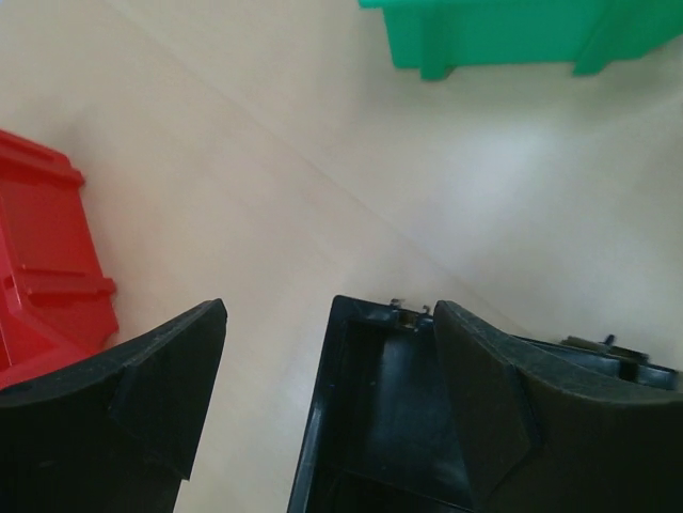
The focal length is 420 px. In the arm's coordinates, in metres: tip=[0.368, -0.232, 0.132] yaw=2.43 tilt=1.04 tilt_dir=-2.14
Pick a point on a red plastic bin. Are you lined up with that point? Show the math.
Red plastic bin: pixel (58, 320)
Spot straight below the gripper: (353, 309)
Error right in the picture ≈ -0.184 m
Error up in the picture ≈ -0.003 m
Picture right, in the arm's axes = (cos(yaw), sin(yaw)) = (cos(2.43), sin(2.43)) = (-0.757, 0.653)
Picture up, in the arm's axes = (-sin(yaw), cos(yaw)) = (-0.653, -0.757)
Move = error right · picture right + error up · picture up = -0.184 · (-0.757, 0.653) + (-0.003) · (-0.653, -0.757) = (0.141, -0.118) m
Goal = tip + move = (0.368, -0.232) + (0.141, -0.118) = (0.509, -0.350) m
Distance to move = √(0.141² + (-0.118)²) = 0.184 m
Lined up (within 0.02 m)? 0.184 ≥ 0.02, so no
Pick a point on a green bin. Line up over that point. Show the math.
Green bin: pixel (434, 36)
Spot straight below the gripper: (353, 309)
Error right in the picture ≈ 0.041 m
Error up in the picture ≈ 0.150 m
Picture right, in the arm's axes = (cos(yaw), sin(yaw)) = (cos(2.43), sin(2.43)) = (-0.757, 0.653)
Picture up, in the arm's axes = (-sin(yaw), cos(yaw)) = (-0.653, -0.757)
Move = error right · picture right + error up · picture up = 0.041 · (-0.757, 0.653) + 0.150 · (-0.653, -0.757) = (-0.129, -0.087) m
Goal = tip + move = (0.368, -0.232) + (-0.129, -0.087) = (0.239, -0.319) m
Distance to move = √((-0.129)² + (-0.087)²) = 0.156 m
Lined up before the move (within 0.02 m)? 0.156 ≥ 0.02, so no
